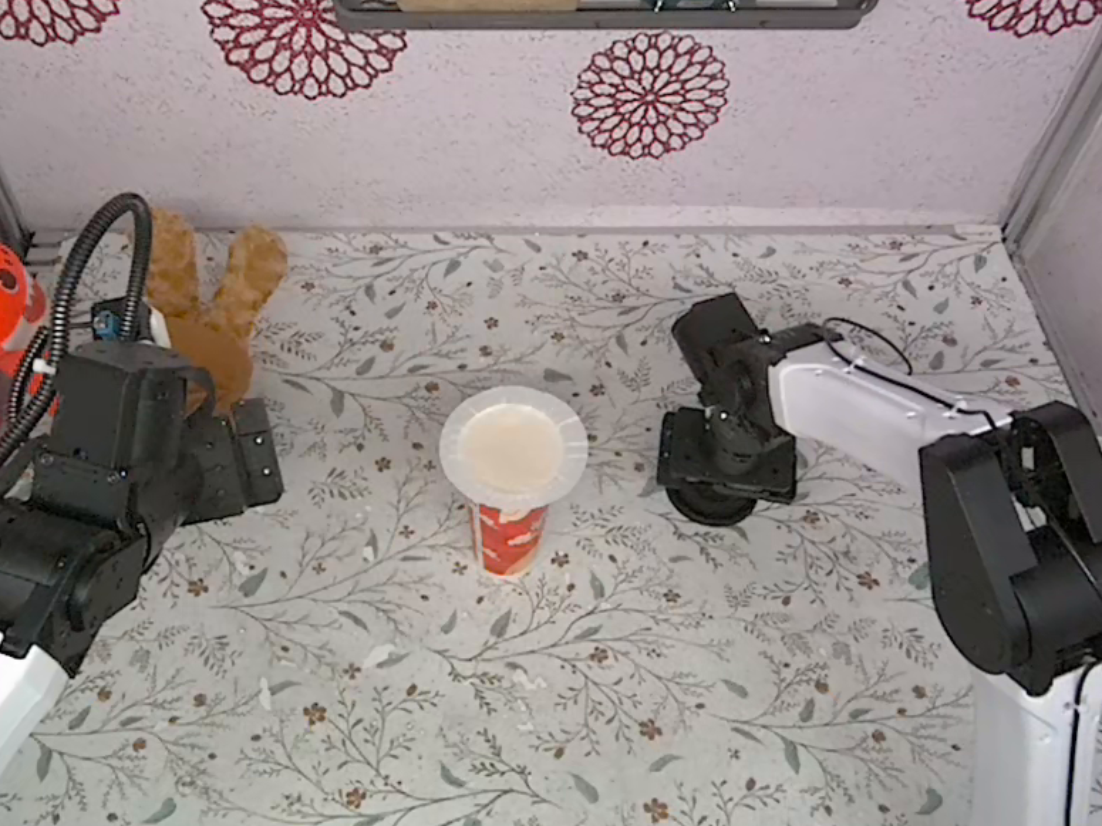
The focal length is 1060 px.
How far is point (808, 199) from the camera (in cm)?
126.4
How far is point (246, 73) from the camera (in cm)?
111.6
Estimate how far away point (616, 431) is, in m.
1.072
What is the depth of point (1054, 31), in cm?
109.0
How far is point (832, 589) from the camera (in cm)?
96.1
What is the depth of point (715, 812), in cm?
83.6
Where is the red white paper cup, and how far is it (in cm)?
(509, 543), 89.9 cm
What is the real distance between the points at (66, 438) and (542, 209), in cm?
81.5
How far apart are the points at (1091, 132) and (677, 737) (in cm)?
78.6
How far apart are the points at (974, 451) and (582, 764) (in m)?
0.452
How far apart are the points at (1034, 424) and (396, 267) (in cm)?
75.7
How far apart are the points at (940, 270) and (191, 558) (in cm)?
87.5
